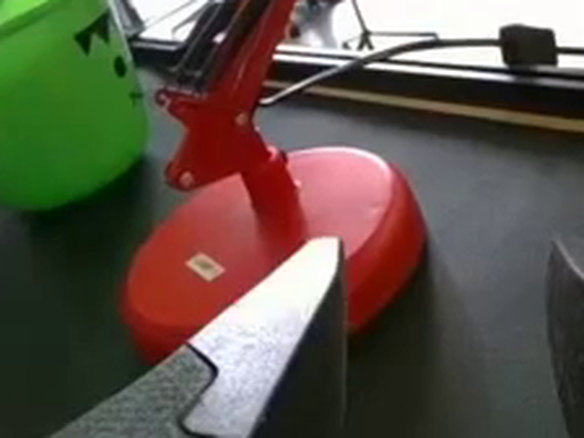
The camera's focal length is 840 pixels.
From where the picture was taken, point (81, 208) is about 22.7 inches away.
Relative to the camera, point (328, 299) sits at a depth of 3.4 inches.
Seen from the camera, point (315, 216) lies at a depth of 15.6 inches.
